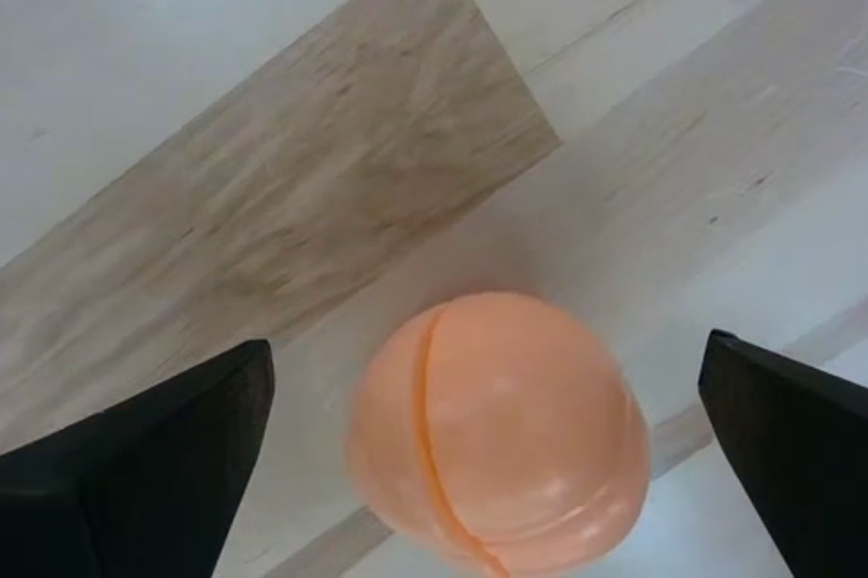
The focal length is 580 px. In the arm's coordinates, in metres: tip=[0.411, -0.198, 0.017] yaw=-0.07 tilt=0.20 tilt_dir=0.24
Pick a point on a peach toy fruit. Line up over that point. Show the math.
Peach toy fruit: pixel (498, 426)
Spot straight below the gripper: (483, 362)
Gap right in the picture ≈ -0.004 m
Gap up in the picture ≈ 0.000 m
Picture right, in the arm's axes = (cos(yaw), sin(yaw)) = (cos(-0.07), sin(-0.07)) = (0.998, -0.070)
Picture up, in the arm's axes = (-sin(yaw), cos(yaw)) = (0.070, 0.998)
Move = gap right * picture right + gap up * picture up = -0.004 * (0.998, -0.070) + 0.000 * (0.070, 0.998) = (-0.004, 0.000) m
New position = tip + move = (0.411, -0.198) + (-0.004, 0.000) = (0.407, -0.198) m
Distance to move = sqrt((-0.004)^2 + 0.000^2) = 0.004 m
Lined up already (within 0.02 m)? 0.004 < 0.02, so yes
